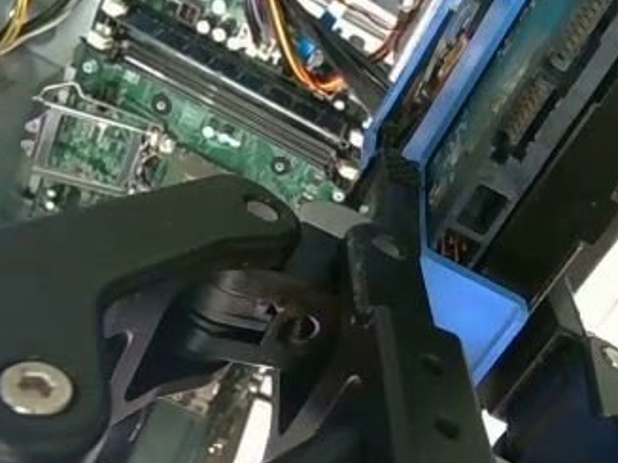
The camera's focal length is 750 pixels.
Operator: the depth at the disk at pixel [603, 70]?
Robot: 113 mm
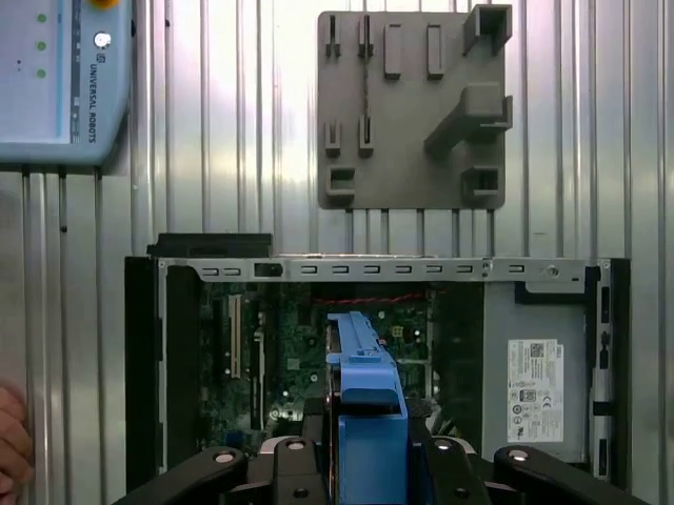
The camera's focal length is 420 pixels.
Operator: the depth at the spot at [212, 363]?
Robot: 445 mm
